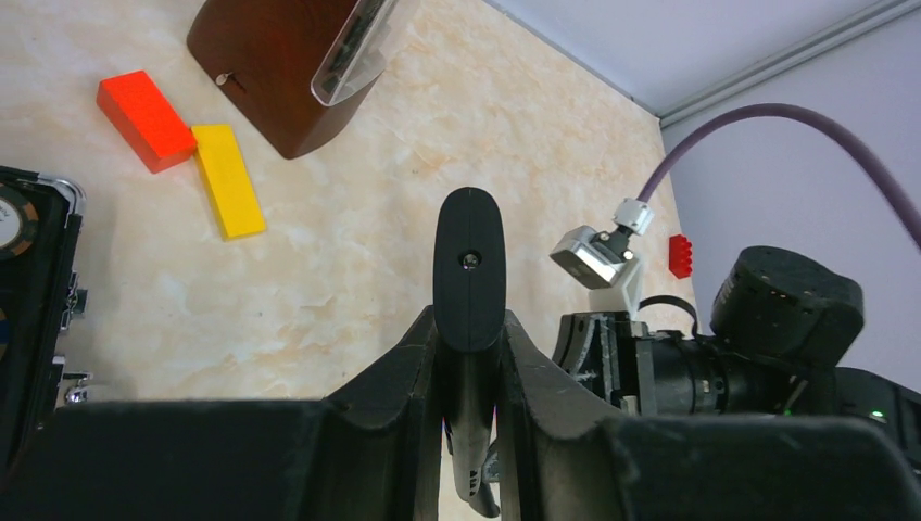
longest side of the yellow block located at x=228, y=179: 0.077 meters.
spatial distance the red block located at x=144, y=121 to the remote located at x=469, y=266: 0.262 meters.
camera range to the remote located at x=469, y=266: 0.101 meters.
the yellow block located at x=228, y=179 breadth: 0.026 meters.
